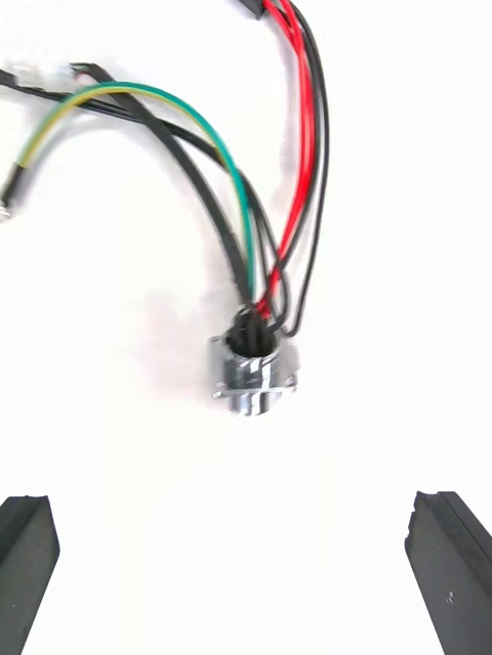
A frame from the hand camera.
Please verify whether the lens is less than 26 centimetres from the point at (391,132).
yep

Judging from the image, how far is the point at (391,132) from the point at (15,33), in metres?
roughly 0.153 metres

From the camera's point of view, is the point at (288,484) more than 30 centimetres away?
nope

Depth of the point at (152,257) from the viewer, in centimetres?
roughly 17.5 centimetres

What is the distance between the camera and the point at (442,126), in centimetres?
roughly 14.8 centimetres

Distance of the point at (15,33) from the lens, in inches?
roughly 6.2 inches

